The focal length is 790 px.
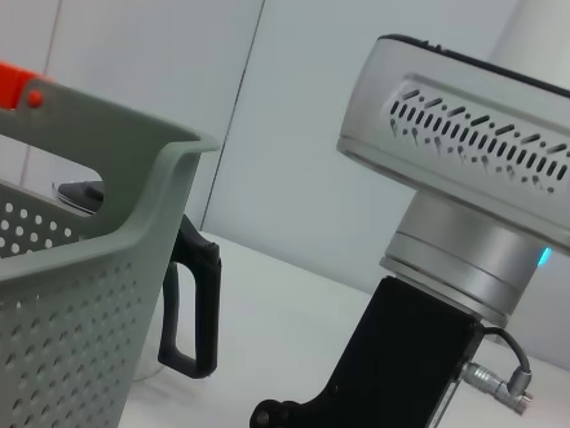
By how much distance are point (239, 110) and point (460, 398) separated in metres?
0.44

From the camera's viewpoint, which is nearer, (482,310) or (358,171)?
(482,310)

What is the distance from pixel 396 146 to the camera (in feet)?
1.00

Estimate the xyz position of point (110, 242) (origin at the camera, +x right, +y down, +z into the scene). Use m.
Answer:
(-0.064, 0.010, 0.285)

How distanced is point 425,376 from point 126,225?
13.0 cm

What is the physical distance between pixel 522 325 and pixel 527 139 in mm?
622

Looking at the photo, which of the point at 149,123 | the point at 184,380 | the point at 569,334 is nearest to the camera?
the point at 149,123

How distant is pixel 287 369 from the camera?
24.68 inches

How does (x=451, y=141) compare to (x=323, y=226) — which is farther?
(x=323, y=226)

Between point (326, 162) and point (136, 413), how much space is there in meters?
0.49

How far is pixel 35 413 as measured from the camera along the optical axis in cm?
28.5

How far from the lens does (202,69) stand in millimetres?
859

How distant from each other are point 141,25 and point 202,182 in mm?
270

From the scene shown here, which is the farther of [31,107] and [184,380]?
[184,380]

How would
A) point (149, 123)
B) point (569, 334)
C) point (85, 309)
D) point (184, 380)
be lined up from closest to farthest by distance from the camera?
1. point (85, 309)
2. point (149, 123)
3. point (184, 380)
4. point (569, 334)

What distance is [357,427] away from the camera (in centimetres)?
32.0

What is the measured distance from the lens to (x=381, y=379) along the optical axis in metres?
0.32

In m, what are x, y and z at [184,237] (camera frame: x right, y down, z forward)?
(-0.064, 0.015, 0.498)

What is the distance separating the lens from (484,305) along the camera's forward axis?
1.010 ft

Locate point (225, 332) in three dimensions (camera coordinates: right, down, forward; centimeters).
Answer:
(-5.0, 10.1, 66.6)

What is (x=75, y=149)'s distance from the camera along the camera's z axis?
40.7 centimetres

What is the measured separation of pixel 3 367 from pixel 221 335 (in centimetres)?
40.8

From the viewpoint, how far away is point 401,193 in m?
0.90
